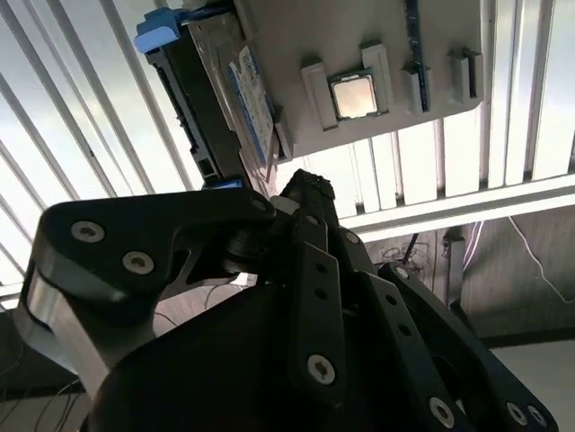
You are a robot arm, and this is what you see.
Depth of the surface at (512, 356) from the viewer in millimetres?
1627 millimetres
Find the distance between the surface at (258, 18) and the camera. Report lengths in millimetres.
265 millimetres
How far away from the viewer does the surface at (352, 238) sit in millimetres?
129 millimetres
